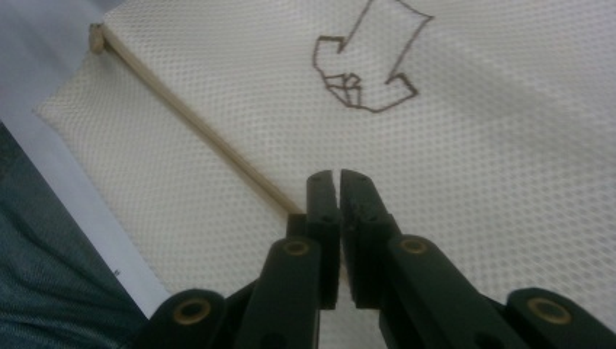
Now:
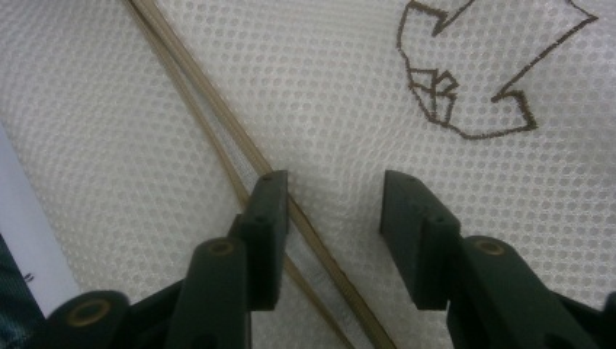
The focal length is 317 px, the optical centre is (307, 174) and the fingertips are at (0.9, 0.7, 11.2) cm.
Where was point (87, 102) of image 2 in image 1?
[138, 149]
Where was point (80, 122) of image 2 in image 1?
[136, 163]
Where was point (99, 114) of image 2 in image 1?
[149, 155]
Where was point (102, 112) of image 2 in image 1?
[151, 154]
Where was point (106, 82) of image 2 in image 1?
[145, 134]
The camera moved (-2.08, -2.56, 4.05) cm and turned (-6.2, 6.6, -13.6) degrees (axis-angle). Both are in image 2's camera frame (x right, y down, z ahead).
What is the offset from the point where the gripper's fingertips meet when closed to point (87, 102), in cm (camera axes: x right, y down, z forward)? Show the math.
Same point in image 1: (138, 149)
Lens distortion: small
Without the rotation = (138, 149) rotated by (6.2, -6.6, 13.6) degrees = (100, 64)
Disparity in y = 64 - 102 = -38 px
Pixels from centre = 64 - 174 = -110 px
Depth = (focal length × move down - pixels from centre × move ahead) / disparity = (317 × (-2.56) - (-110) × 4.05) / (-38) = (-811.52 - (-445.5)) / (-38) = -366.02 / (-38) = 9.6 cm
Right of the camera = (x - centre x) × depth / focal length = (87 - 307) × 9.6 / 317 = -6.7 cm
Down from the camera = (y - centre y) × depth / focal length = (102 - 174) × 9.6 / 317 = -2.2 cm
From the fingertips = (right, down, depth) - fingertips = (-6.7, -2.2, 9.6) - (0.9, 0.7, 11.2) = (-7.6, -2.9, -1.6) cm
Is that point where the fingertips would close? no
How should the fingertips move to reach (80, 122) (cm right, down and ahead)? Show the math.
Same point in image 1: (136, 163)
Lens distortion: small
Without the rotation = (136, 163) rotated by (6.2, -6.6, 13.6) degrees = (95, 78)
Disparity in y = 78 - 122 = -44 px
Pixels from centre = 78 - 174 = -96 px
Depth = (focal length × move down - pixels from centre × move ahead) / disparity = (317 × (-2.56) - (-96) × 4.05) / (-44) = (-811.52 - (-388.8)) / (-44) = -422.72 / (-44) = 9.6 cm
Right of the camera = (x - centre x) × depth / focal length = (80 - 307) × 9.6 / 317 = -6.9 cm
Down from the camera = (y - centre y) × depth / focal length = (122 - 174) × 9.6 / 317 = -1.6 cm
From the fingertips = (right, down, depth) - fingertips = (-6.9, -1.6, 9.6) - (0.9, 0.7, 11.2) = (-7.8, -2.3, -1.6) cm
Is that point where the fingertips would close? no
